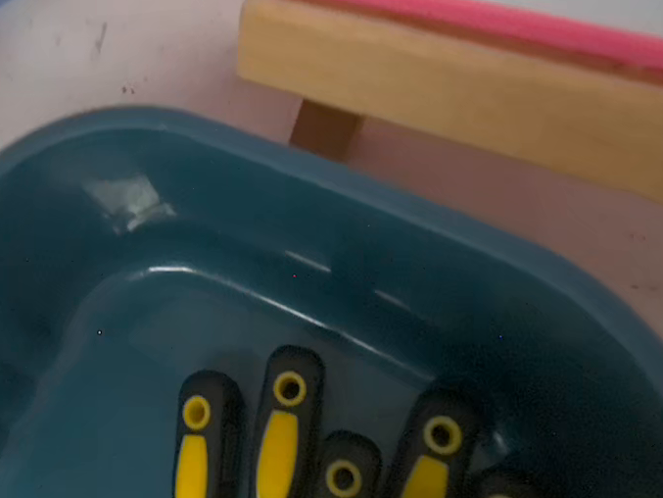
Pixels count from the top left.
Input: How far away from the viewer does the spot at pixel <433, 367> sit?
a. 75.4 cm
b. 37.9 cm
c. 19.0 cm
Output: c
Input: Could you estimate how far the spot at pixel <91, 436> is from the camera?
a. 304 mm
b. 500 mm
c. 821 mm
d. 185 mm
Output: d
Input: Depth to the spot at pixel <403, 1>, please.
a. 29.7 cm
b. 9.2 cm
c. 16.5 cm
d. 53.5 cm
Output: c
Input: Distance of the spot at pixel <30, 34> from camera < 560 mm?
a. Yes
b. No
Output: a
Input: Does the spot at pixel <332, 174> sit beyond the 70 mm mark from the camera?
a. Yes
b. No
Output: a
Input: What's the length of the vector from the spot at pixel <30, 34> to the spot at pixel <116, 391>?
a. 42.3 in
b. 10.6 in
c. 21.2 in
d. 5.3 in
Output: d
